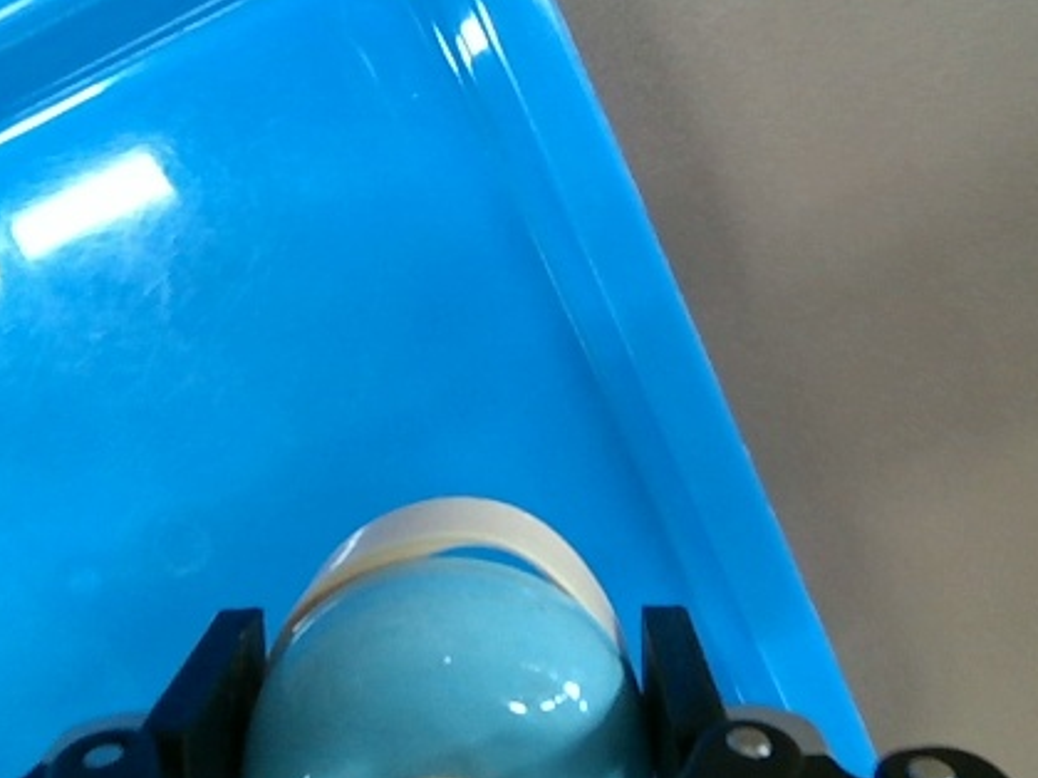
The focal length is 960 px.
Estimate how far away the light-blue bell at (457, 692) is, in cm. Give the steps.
True size: about 5.3 cm
Edge pixels: (261, 692), (637, 692)
Size in the image = 637 - 261 = 376 px
Distance from the camera = focal length * true size / size in the image = 960 * 5.3 / 376 = 13.5 cm
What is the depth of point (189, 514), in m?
0.24
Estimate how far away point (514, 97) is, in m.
0.18
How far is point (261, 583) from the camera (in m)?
0.24
